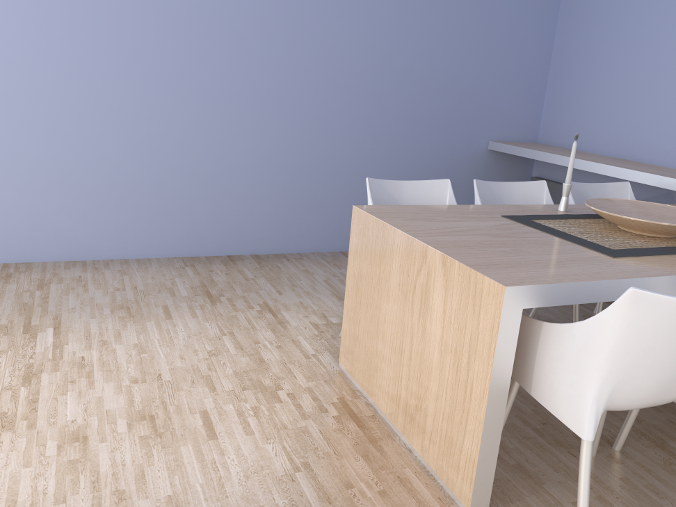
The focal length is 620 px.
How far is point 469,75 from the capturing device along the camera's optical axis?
447 cm

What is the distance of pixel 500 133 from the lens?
4.72 metres

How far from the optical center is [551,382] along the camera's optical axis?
5.57 ft

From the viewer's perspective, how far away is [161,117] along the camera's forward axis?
3.75 m

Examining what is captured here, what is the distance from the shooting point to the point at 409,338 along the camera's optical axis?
2111 mm

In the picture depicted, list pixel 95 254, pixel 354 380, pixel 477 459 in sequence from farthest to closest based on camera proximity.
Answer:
pixel 95 254 → pixel 354 380 → pixel 477 459

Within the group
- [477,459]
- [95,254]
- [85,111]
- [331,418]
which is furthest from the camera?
[95,254]

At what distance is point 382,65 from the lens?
420cm

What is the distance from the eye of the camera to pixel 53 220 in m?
3.68

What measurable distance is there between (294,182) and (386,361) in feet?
7.10

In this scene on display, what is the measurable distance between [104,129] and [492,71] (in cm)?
274

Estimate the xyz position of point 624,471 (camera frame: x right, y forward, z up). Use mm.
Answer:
(977, 2111, -741)

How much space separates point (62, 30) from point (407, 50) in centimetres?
218

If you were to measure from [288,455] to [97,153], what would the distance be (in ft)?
7.95

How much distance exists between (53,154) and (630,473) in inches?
130

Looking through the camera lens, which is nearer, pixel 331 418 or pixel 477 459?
pixel 477 459

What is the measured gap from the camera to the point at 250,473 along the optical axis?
1931 mm

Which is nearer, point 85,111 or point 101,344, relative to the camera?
point 101,344

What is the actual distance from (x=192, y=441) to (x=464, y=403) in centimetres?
92

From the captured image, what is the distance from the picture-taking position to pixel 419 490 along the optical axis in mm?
1921

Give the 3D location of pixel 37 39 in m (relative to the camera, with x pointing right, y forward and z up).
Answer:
(-1.66, 3.39, 1.18)

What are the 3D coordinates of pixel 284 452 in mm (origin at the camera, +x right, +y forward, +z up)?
(-177, 2055, -661)
